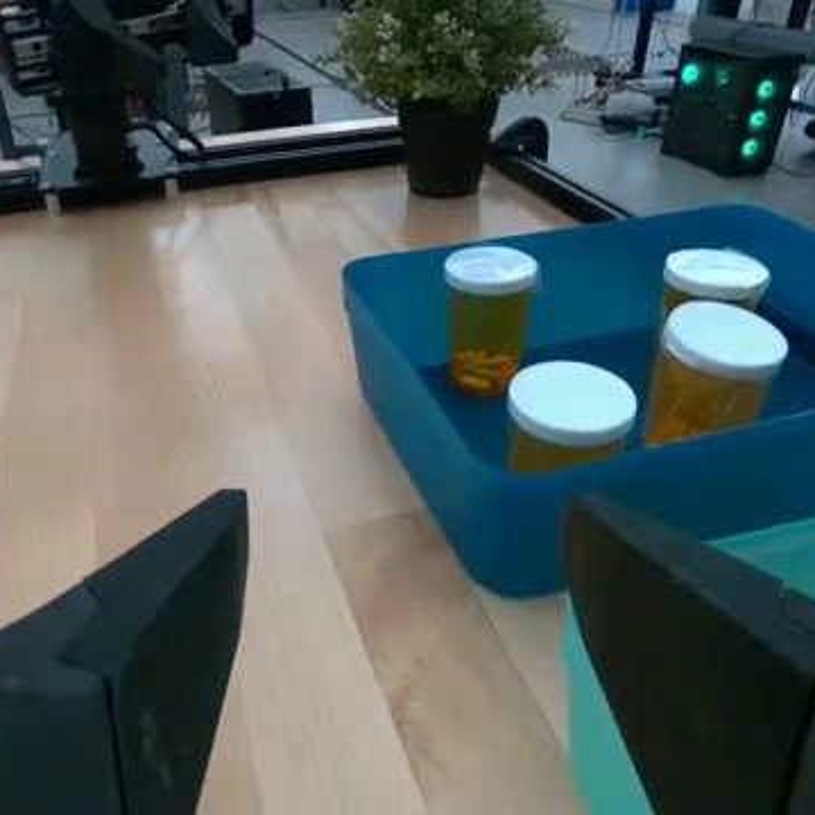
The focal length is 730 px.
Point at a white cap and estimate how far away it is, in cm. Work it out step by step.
Pixel: (571, 404)
Edge pixels: (508, 405), (635, 405)
Apparent size = 635 - 508 = 127 px
Physical size ≈ 4.3 cm
Distance = focal length * physical size / apparent size = 730 * 4.3 / 127 = 24.7 cm
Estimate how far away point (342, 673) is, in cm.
24.3
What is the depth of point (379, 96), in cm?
56.6
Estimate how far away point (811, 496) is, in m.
0.276
